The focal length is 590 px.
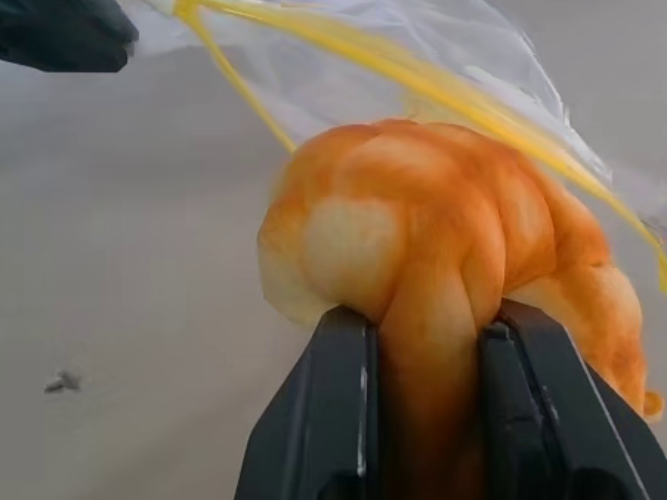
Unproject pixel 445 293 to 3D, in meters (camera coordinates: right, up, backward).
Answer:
(0.014, -0.005, -0.071)

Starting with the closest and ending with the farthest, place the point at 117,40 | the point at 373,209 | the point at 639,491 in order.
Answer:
the point at 639,491
the point at 373,209
the point at 117,40

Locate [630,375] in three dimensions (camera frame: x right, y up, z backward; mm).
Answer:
(51, -22, -97)

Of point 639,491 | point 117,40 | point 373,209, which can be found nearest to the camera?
point 639,491

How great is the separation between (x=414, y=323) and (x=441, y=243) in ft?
0.035

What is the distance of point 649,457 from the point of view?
58 millimetres

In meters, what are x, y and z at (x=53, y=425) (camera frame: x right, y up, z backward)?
(-0.072, -0.045, -0.152)

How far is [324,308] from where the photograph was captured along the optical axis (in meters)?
0.087

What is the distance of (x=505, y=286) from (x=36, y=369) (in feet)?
0.444

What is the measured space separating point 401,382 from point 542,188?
4.5 centimetres

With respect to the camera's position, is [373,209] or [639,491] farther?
[373,209]

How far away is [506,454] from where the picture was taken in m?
0.059

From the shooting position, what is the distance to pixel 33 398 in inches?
6.20

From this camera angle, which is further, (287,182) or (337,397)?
(287,182)

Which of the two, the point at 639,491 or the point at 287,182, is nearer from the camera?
the point at 639,491

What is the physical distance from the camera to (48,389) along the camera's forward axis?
159 millimetres

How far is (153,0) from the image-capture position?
129 mm

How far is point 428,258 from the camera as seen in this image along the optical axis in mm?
72

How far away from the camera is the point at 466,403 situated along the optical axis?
0.070 meters

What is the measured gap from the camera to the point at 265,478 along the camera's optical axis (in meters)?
0.060
